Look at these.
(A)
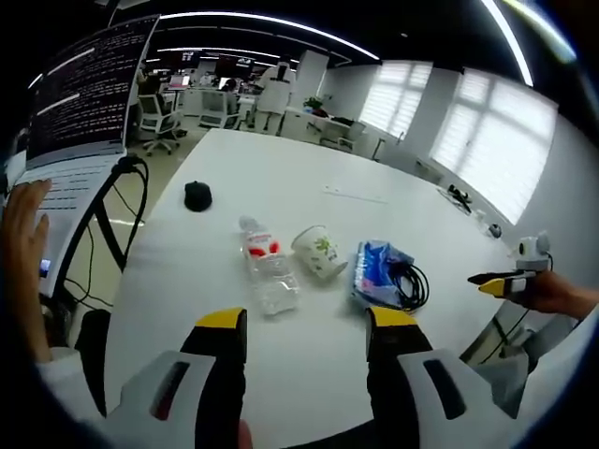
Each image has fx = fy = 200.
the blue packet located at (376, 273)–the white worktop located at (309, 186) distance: 14.5 inches.
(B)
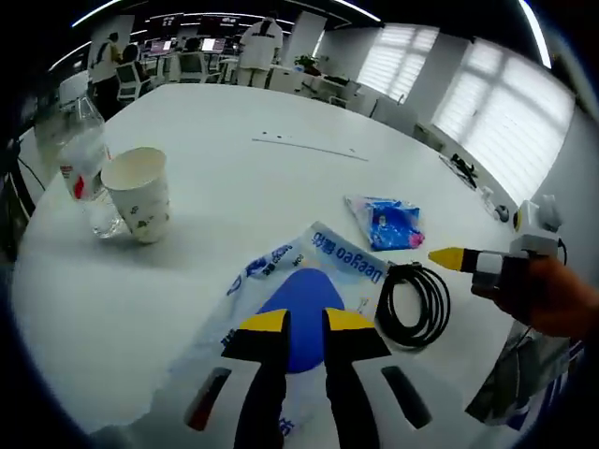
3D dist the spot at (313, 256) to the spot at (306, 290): 1.6 inches.
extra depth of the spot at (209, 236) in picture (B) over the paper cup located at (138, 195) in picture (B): 3.3 inches.
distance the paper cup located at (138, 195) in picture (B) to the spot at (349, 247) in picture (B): 8.2 inches.
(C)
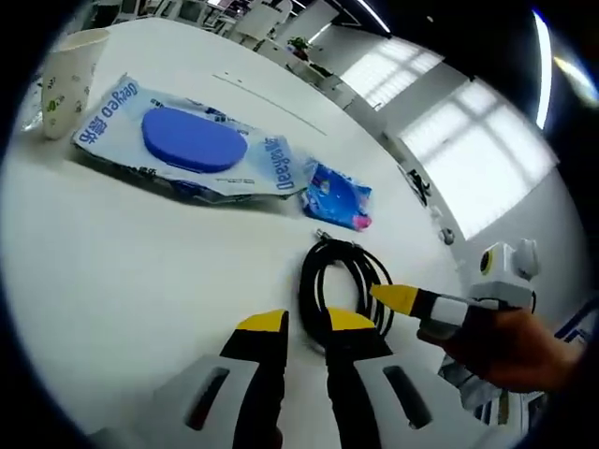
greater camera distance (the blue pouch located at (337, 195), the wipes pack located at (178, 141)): The blue pouch.
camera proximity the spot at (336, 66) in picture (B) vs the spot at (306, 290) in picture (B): The spot at (306, 290) in picture (B).
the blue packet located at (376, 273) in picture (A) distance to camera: 13.3 inches.
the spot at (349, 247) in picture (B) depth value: 8.3 inches.
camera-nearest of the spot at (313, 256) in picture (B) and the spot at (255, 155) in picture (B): The spot at (313, 256) in picture (B).
